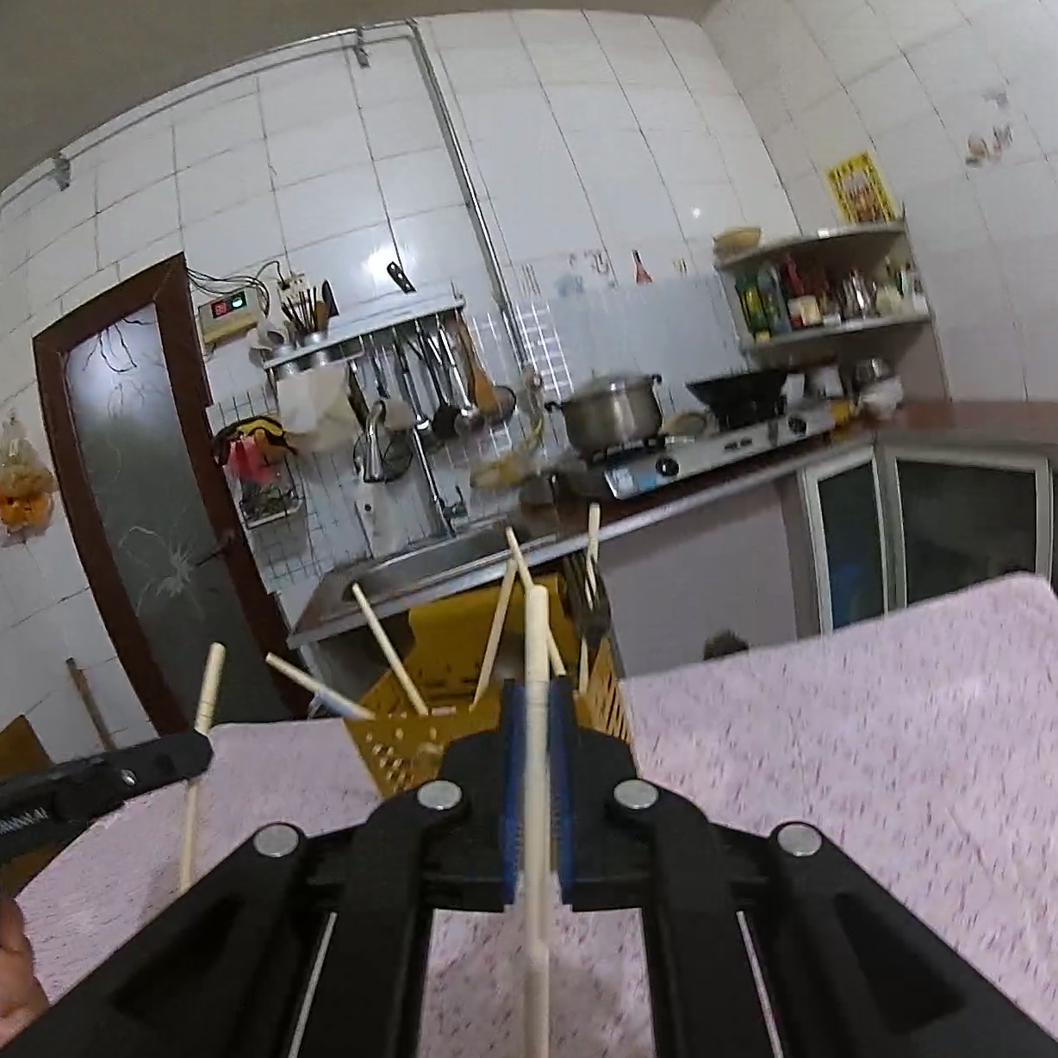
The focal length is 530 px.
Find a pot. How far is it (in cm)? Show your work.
Pixel: (615, 409)
Endpoints: (599, 378), (616, 447)
Size in pixels = √((616 - 599)² + (447 - 378)²) = 71 px
Real size ≈ 17.3 cm
Depth = focal length × real size / size in pixels = 530 × 17.3 / 71 = 129.1 cm
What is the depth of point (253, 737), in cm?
57.4
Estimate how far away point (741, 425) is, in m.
1.324
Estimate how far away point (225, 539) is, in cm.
139.2
